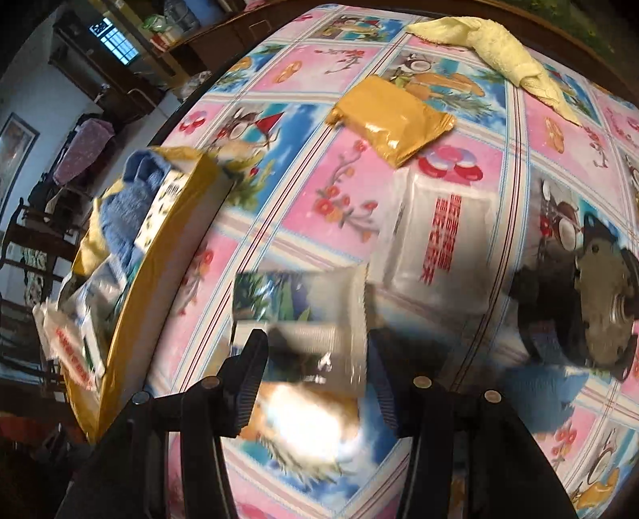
- Now find how far pixel (x=195, y=155) is from pixel (x=411, y=292). Give it in mm. Answer in JSON.
- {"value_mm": 171}
- please estimate depth for pixel (x=281, y=390)
Give it in mm. Answer in JSON.
- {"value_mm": 127}
- Which has more distance from the camera: pixel (x=195, y=155) or pixel (x=411, y=292)? Answer in JSON.
- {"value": "pixel (x=195, y=155)"}
